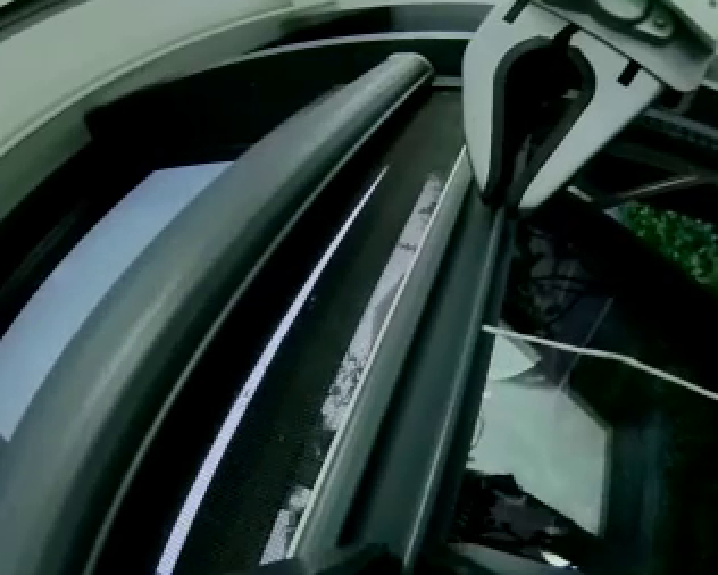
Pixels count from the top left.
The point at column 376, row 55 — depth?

15.9 in

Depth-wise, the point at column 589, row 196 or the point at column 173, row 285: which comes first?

The point at column 173, row 285

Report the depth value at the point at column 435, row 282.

5.7 in

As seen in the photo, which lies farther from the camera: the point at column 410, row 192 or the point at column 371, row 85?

The point at column 371, row 85

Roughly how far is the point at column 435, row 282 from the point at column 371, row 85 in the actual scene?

8.2 in

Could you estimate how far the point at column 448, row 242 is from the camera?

6.2 in

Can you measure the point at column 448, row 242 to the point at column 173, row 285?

4.7 in

